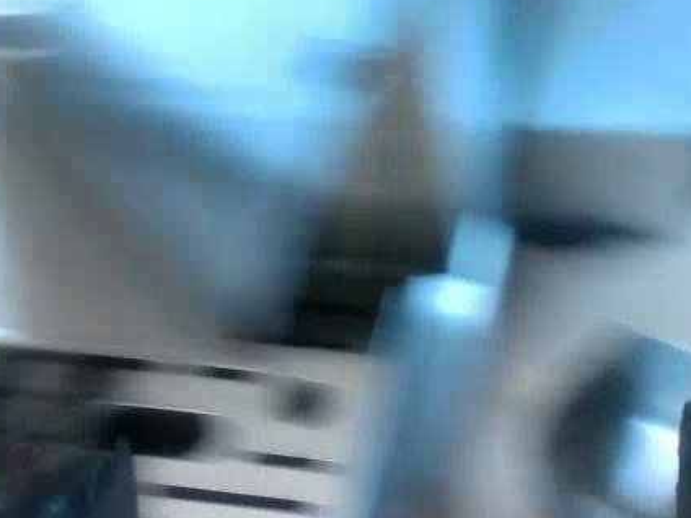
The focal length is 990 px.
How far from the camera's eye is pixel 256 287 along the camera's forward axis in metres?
0.394

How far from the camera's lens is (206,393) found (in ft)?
1.274

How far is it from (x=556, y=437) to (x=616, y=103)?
137 mm

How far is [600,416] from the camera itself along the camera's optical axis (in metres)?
0.391

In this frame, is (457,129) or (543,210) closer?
(457,129)

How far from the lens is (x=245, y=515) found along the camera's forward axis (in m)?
0.359

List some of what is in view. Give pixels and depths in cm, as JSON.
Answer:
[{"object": "round shiny metal vessel", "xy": [633, 448], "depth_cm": 37.1}]

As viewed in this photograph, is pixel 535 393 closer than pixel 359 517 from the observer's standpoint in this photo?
No

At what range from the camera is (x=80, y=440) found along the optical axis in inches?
15.37

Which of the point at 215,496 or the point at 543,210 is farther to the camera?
the point at 543,210

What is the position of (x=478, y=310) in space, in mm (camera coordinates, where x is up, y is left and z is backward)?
(-20, -53, -394)

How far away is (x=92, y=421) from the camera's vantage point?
39.3 centimetres

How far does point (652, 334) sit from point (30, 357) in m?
0.261

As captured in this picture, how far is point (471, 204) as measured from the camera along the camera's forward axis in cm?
38.9

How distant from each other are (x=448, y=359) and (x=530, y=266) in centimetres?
9.1

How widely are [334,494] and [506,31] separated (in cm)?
18.9

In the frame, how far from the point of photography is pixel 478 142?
0.380 m

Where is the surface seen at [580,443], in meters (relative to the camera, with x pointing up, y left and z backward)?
(-0.074, -0.094, -0.393)
